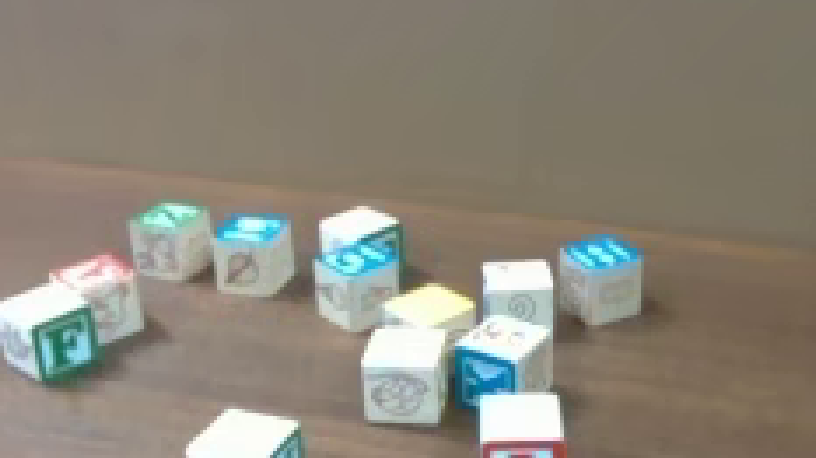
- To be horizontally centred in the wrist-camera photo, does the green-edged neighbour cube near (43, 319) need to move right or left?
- Right
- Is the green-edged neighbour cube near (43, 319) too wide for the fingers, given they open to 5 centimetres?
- No
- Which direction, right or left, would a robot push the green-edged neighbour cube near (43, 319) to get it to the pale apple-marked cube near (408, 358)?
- Right
